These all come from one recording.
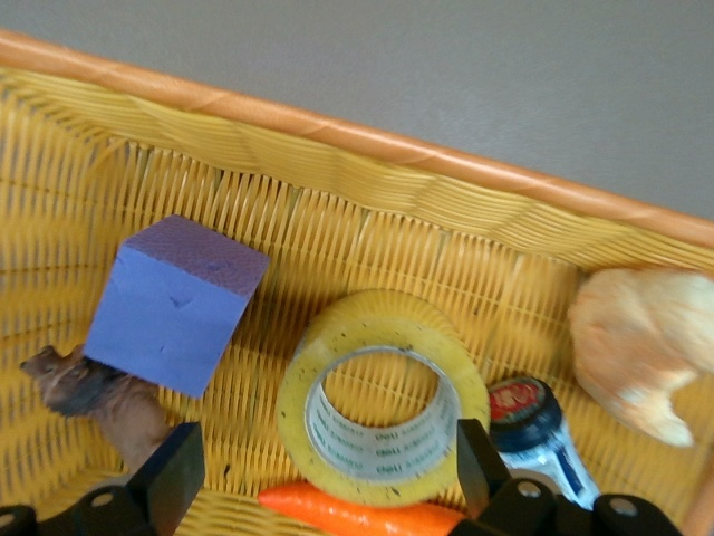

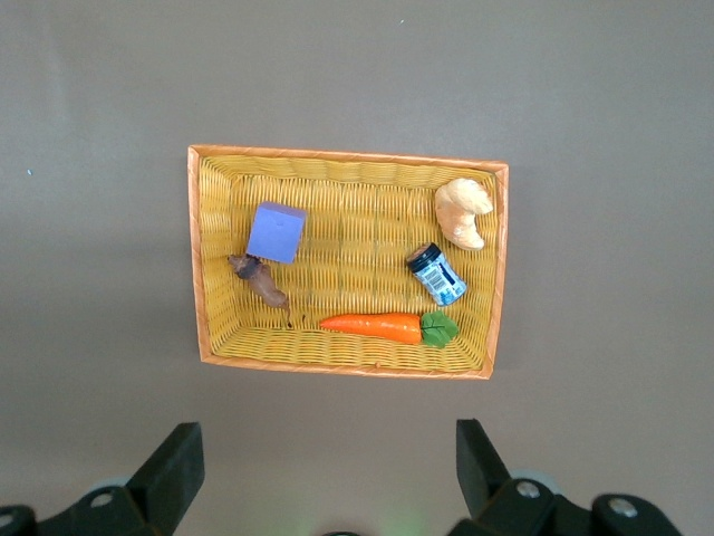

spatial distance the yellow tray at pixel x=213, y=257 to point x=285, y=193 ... 12.7 cm
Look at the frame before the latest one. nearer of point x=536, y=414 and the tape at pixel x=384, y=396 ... point x=536, y=414
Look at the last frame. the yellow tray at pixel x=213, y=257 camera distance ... 56.2 cm
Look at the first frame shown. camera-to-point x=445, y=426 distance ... 24.2 cm
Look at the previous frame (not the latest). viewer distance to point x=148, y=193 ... 24.0 cm
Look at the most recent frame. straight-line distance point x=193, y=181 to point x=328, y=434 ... 40.9 cm
